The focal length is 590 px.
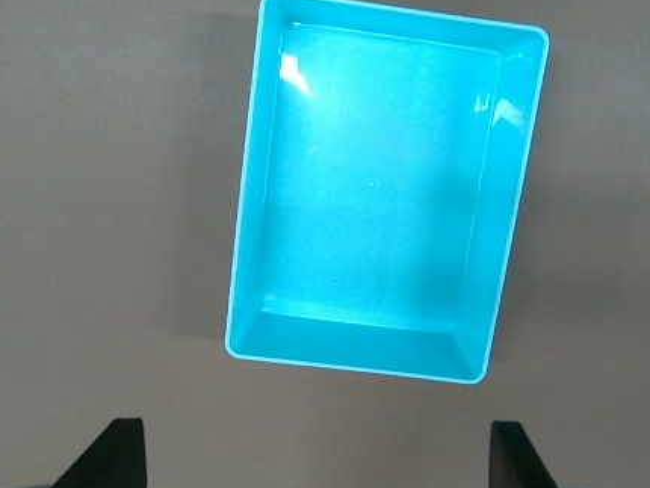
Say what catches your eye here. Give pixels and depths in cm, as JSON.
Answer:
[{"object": "blue container", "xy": [380, 212], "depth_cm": 61.0}]

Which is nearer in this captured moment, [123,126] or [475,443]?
[123,126]

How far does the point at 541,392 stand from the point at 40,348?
21.82 inches

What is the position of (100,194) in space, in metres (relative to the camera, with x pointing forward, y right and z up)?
(0.609, -0.229, 0.051)

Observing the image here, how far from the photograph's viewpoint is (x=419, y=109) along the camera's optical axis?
587mm

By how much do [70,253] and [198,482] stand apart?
11.64 inches

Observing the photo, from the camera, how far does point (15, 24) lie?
1.882 feet

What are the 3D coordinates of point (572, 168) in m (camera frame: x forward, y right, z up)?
(0.597, 0.258, 0.079)

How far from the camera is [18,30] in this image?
0.575 metres

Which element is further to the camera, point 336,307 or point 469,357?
point 336,307

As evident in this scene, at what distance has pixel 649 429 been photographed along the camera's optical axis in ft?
2.167

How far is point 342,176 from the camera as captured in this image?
602mm

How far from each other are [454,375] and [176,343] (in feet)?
0.980

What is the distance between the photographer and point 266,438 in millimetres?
667

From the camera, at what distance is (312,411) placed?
659 millimetres

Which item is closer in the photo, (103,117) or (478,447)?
(103,117)

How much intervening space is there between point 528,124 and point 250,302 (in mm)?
315

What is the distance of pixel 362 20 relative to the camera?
0.530 m
